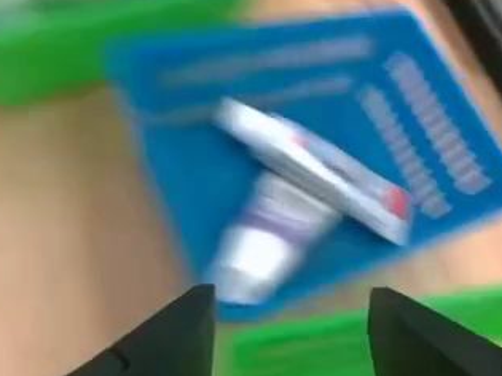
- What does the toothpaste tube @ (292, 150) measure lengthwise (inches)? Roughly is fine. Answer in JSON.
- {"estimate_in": 4}
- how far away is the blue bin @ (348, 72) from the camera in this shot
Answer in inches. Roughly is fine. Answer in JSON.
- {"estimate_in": 11}
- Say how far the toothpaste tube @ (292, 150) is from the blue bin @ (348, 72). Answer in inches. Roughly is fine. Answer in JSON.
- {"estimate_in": 2}
